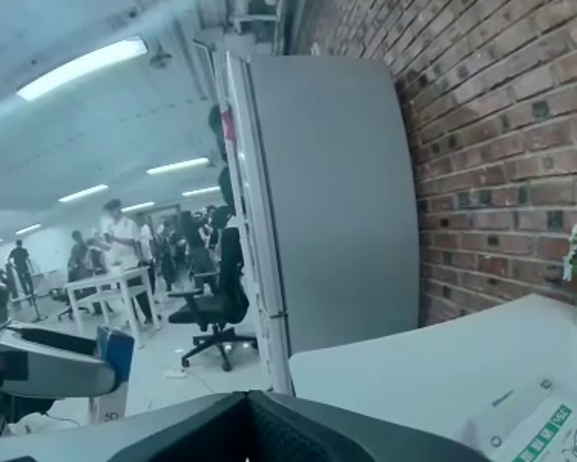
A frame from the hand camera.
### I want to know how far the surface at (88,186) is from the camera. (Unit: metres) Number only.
2.720

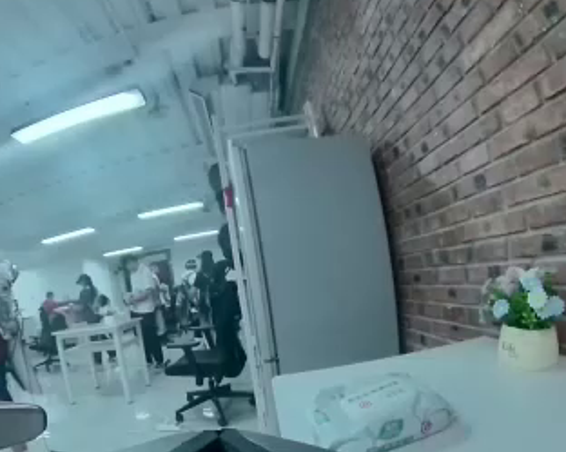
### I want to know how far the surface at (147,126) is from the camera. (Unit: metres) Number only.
2.762

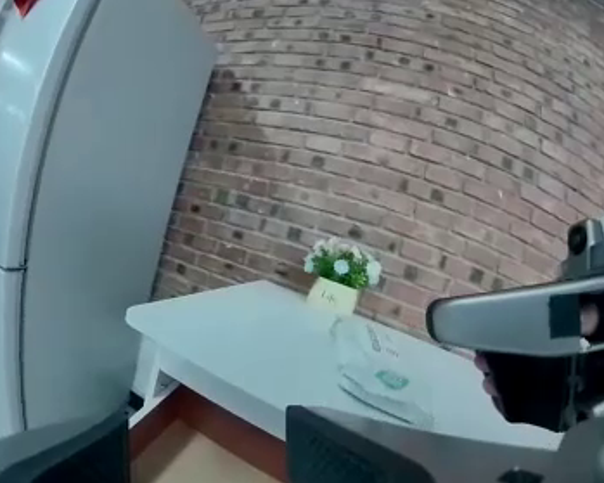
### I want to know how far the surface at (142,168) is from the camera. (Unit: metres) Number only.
0.635

